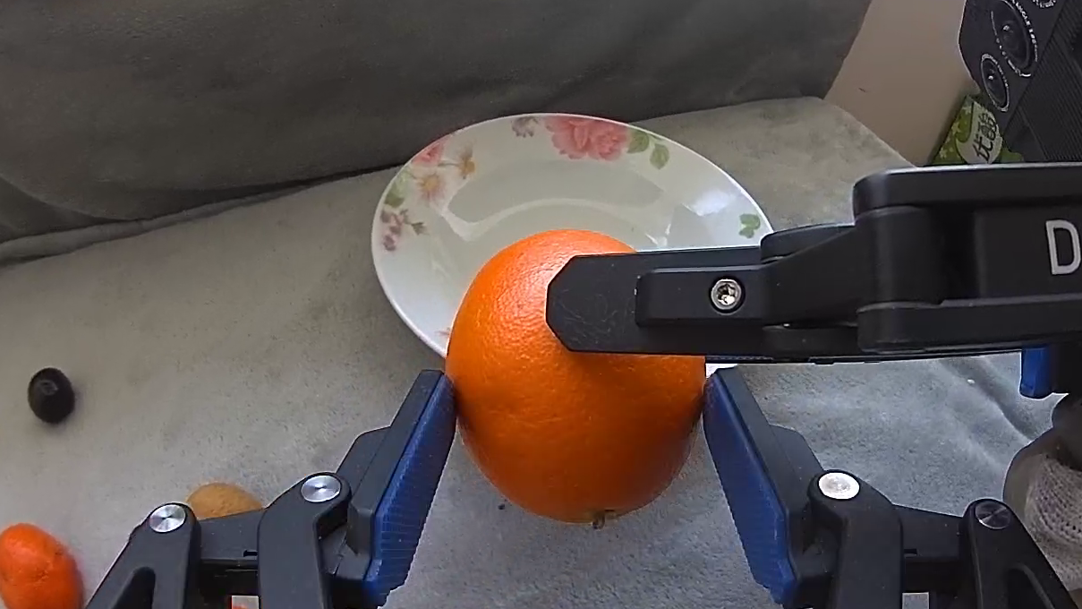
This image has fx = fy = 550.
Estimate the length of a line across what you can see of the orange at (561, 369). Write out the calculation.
Actual size: about 6.7 cm
Opposite edges: (489, 260), (649, 501)
Size in the image = sqrt((649 - 489)^2 + (501 - 260)^2) = 289 px
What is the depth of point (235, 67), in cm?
21.0
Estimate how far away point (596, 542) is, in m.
0.17
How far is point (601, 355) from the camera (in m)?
0.11
